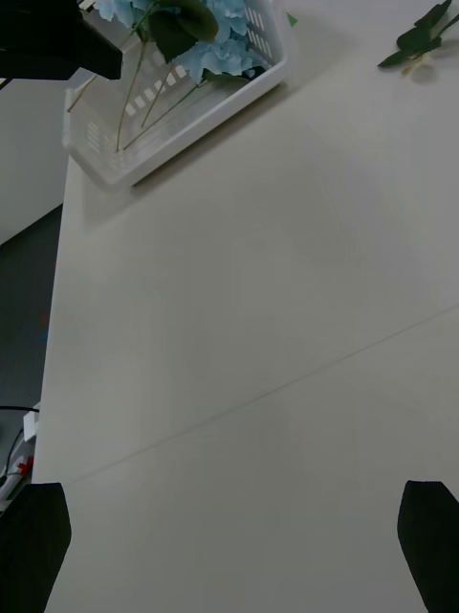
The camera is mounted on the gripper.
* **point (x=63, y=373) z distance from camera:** 47.4 centimetres
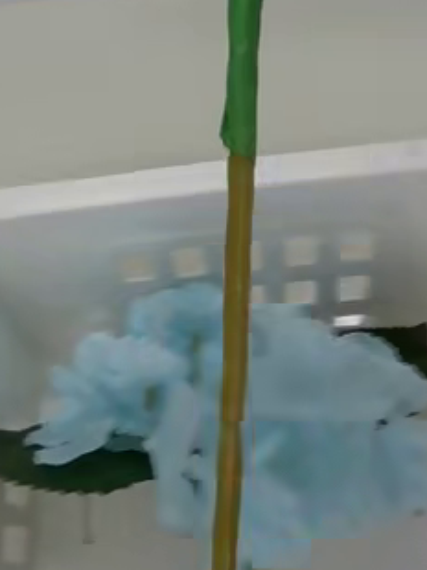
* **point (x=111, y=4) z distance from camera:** 49.7 centimetres
